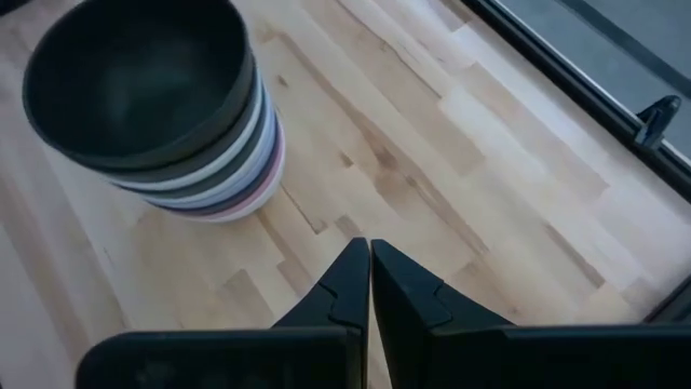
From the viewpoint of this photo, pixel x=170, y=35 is 29 cm away.
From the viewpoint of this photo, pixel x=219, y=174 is 26 cm away.
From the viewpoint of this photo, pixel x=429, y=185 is 42 cm away.
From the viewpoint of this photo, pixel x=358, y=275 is 8 cm away.
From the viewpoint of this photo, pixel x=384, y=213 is 41 cm away.
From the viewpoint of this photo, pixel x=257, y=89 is 26 cm away.
